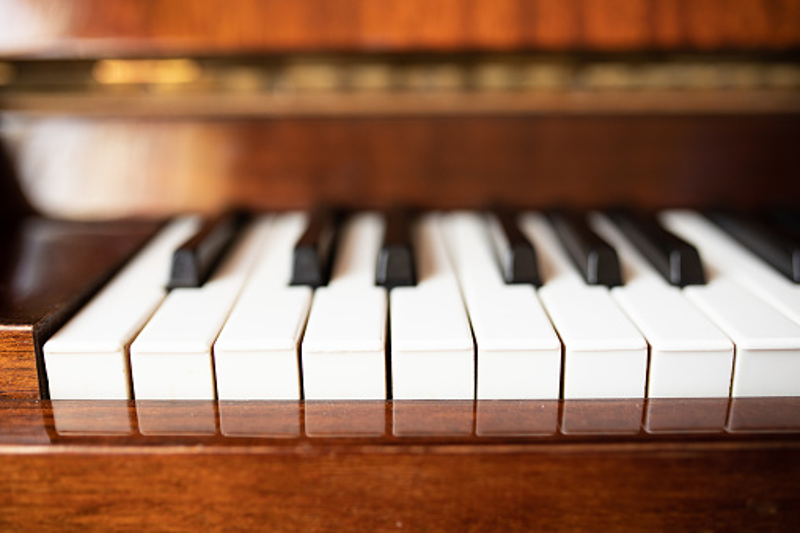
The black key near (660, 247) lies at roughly 41.3 cm from the camera.
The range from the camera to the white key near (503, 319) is 36.6 cm.
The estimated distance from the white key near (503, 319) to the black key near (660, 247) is 8.3 cm.
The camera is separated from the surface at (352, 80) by 49.1 cm.
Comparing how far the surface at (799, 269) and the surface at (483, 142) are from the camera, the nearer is the surface at (799, 269).
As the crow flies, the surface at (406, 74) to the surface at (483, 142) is 5.0 cm.
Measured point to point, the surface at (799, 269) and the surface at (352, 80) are 20.7 cm apart.
